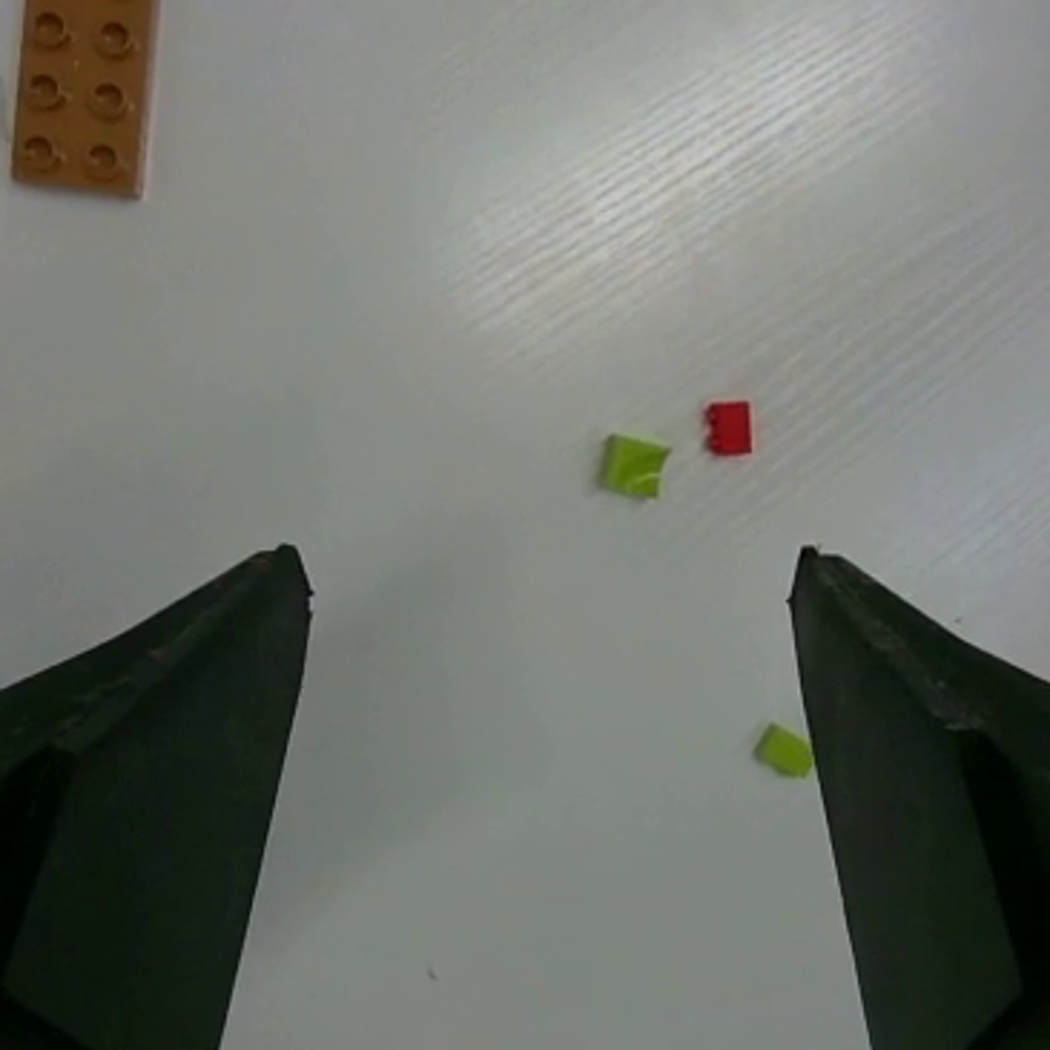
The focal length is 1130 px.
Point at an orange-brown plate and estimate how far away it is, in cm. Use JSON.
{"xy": [87, 67], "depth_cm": 29.7}
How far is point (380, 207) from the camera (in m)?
0.319
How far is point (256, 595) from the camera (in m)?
0.129
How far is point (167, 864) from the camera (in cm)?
10.2
